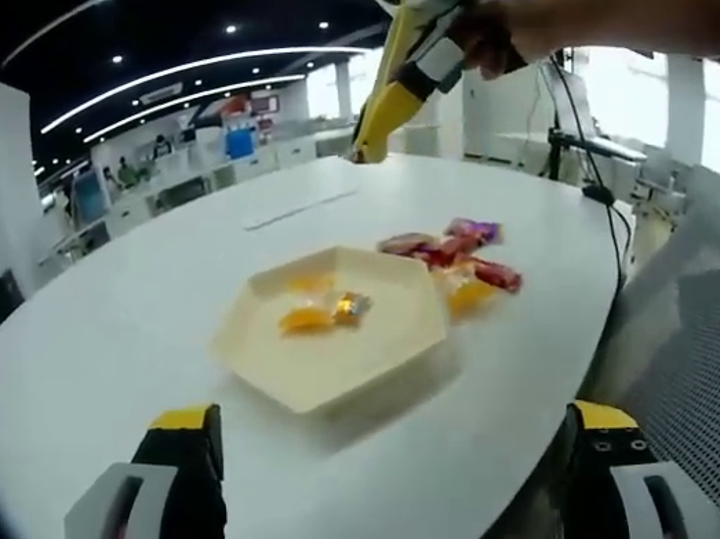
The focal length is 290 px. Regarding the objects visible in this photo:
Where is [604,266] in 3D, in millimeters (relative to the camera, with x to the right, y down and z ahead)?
(339, -8, 302)

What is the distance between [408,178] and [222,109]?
587.0 centimetres

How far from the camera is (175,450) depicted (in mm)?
65

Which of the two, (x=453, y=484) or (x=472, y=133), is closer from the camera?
(x=453, y=484)

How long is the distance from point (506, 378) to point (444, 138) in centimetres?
424.4

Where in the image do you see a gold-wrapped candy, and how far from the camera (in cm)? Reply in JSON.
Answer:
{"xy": [349, 308], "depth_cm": 28.0}

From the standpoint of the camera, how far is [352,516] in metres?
0.125

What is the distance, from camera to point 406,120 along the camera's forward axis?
7.30 inches

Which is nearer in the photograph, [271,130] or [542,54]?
[542,54]

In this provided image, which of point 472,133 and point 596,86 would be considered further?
point 472,133

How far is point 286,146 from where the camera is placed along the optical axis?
2456mm

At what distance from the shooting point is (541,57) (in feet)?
0.580

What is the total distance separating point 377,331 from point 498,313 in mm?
122

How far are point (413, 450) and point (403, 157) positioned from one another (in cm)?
107.7

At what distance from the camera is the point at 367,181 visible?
2.558 feet

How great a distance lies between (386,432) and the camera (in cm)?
17.6

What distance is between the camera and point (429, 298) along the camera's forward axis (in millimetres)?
267

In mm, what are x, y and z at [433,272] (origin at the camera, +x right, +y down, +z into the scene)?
(85, 3, 330)
